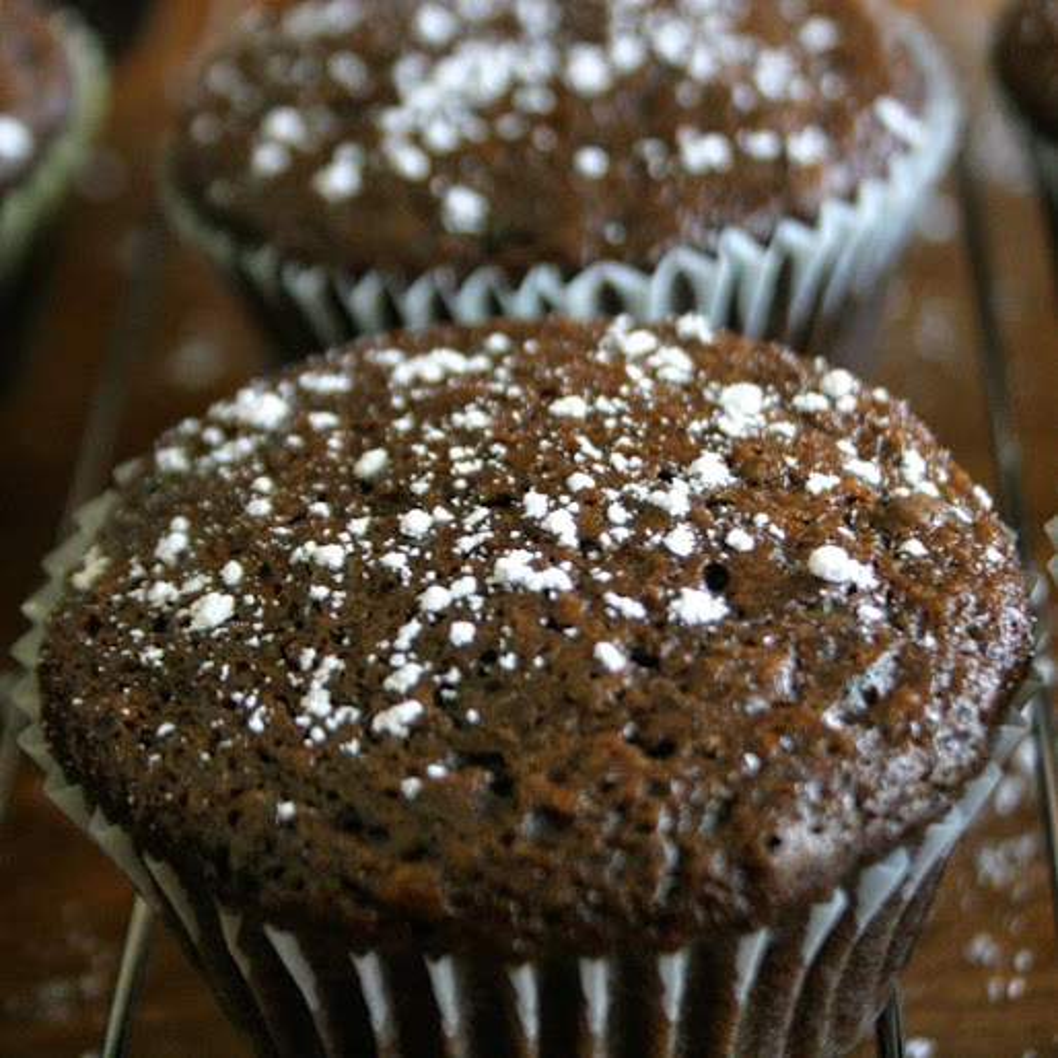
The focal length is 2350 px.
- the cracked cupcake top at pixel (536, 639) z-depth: 15.7 cm
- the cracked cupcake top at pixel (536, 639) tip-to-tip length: 6.7 cm
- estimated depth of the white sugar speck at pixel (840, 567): 15.9 cm
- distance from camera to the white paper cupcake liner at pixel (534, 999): 15.3 cm
